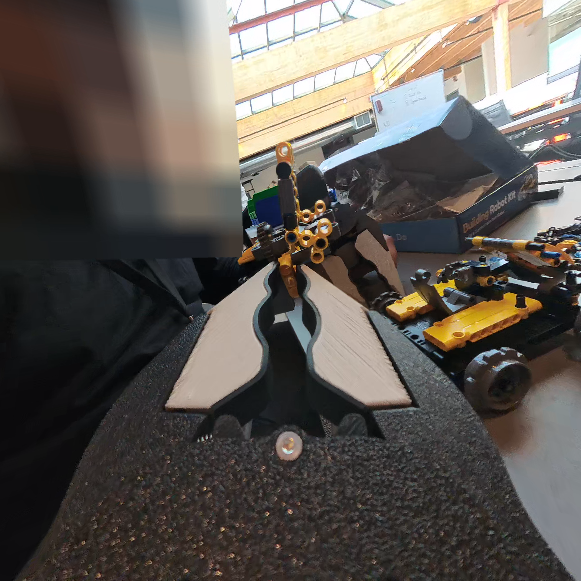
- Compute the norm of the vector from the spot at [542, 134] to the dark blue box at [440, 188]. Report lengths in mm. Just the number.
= 2043
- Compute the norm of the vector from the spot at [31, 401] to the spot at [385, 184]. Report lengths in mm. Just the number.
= 609
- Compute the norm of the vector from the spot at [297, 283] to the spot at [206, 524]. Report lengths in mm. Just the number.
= 107
